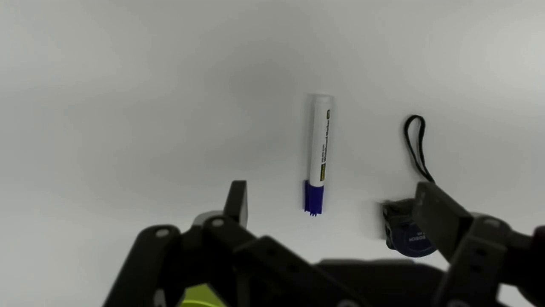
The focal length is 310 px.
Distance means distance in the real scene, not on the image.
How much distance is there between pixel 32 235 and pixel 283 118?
11.95 inches

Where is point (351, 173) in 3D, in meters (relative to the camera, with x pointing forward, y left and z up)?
(0.336, -0.083, -0.020)

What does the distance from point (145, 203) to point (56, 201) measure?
91 mm

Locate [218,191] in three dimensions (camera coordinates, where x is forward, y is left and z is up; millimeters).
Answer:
(336, 60, -39)

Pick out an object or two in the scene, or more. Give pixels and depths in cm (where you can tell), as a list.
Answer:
- mug (202, 295)
- white marker (319, 144): 30.6 cm
- tape measure (407, 239): 33.8 cm

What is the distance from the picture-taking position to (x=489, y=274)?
0.270 feet

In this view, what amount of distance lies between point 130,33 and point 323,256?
0.314 metres

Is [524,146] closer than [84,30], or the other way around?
[84,30]

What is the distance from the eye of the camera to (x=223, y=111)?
30.1 cm

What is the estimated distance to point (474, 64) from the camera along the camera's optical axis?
11.71 inches

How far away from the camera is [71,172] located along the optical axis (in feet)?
1.038

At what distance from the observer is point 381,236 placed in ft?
1.227

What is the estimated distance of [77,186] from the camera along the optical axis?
323 millimetres

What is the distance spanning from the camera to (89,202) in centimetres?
33.2

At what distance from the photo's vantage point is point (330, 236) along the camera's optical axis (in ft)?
1.210

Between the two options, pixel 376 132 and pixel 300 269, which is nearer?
pixel 300 269

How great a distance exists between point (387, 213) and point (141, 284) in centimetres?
30.2

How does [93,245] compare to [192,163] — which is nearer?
[192,163]
